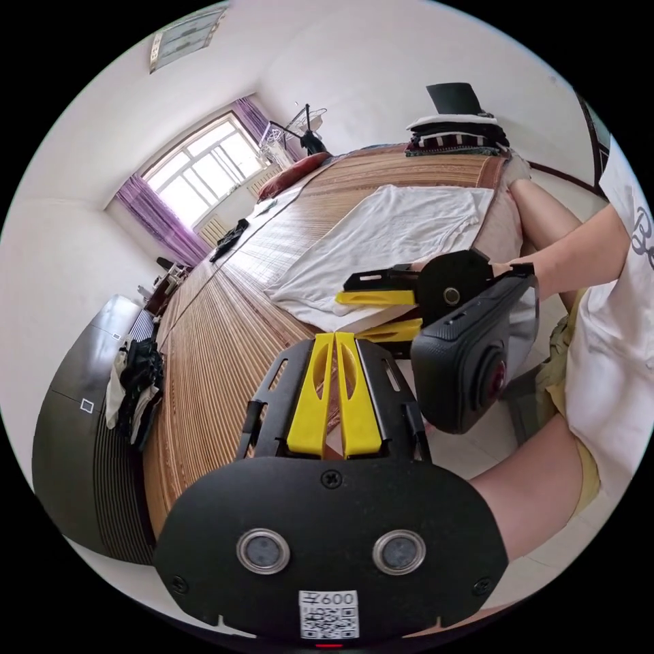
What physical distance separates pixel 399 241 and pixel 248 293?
575 millimetres

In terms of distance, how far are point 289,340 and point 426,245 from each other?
414 mm

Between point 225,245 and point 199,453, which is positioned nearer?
point 199,453

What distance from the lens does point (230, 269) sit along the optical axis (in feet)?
3.22

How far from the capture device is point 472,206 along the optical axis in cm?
39.0

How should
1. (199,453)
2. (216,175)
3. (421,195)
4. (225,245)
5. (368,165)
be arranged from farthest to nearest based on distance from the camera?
(216,175)
(225,245)
(368,165)
(421,195)
(199,453)

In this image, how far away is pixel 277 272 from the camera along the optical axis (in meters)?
0.68

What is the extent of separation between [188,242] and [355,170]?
4006 mm

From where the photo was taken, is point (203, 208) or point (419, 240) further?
point (203, 208)

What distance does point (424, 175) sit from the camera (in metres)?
0.57

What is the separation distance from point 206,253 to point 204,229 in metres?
0.59

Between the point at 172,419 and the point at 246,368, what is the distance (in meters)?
0.44

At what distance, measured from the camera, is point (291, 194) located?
1252mm

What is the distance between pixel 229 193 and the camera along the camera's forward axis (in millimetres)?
3298

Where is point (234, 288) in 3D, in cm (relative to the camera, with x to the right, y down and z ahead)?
(-44.0, -20.4, 80.8)

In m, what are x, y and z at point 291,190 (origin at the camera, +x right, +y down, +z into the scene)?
(-0.315, -1.155, 1.300)

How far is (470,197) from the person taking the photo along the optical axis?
404 mm

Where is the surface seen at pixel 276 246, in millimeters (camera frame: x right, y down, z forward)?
(-253, -402, 825)

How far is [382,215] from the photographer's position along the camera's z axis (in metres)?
0.56

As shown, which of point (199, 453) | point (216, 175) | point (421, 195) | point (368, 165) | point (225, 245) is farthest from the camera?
point (216, 175)

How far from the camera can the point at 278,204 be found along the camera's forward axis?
132.1 cm

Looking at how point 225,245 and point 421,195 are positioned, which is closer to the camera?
point 421,195

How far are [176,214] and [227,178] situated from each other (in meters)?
1.38
